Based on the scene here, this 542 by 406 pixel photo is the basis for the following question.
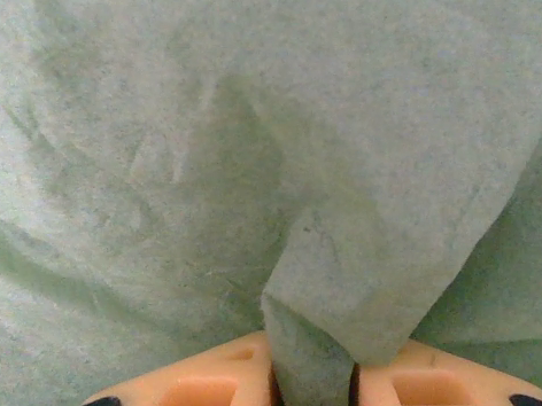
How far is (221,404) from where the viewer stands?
0.07 metres

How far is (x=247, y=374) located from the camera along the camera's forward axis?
0.238 feet

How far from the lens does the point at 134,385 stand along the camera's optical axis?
7.1 cm

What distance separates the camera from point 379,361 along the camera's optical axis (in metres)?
0.07

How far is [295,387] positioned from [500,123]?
0.169 ft

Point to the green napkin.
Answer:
(366,282)

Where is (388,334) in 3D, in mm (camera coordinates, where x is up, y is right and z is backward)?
(-20, 18, -69)

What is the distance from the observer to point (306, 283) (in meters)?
0.07

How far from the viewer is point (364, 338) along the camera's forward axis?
0.223ft

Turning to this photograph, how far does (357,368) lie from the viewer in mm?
74

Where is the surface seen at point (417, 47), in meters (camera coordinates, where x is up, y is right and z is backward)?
(0.024, 0.023, -0.067)

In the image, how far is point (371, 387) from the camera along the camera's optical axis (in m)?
0.07
